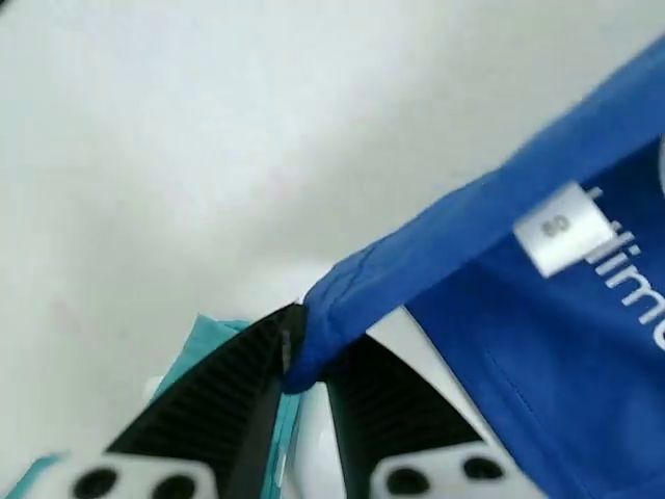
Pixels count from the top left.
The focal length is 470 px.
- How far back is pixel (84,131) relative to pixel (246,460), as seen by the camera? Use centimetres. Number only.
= 14.6
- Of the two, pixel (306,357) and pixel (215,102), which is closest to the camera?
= pixel (306,357)
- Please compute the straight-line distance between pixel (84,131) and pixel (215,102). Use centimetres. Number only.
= 7.1
